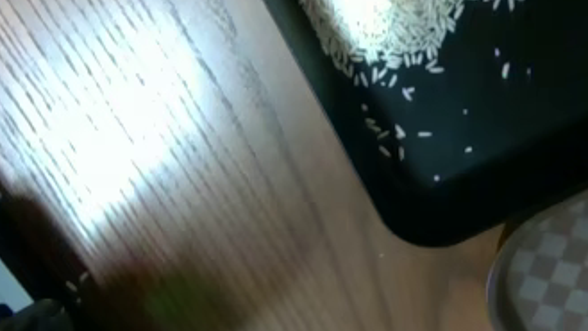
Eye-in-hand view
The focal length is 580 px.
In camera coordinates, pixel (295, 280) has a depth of 29.1 cm.
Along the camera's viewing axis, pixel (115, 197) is 28.1 cm out.
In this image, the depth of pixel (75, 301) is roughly 29.9 cm.
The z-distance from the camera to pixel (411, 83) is 25.1 cm.
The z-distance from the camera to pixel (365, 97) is 25.4 cm.
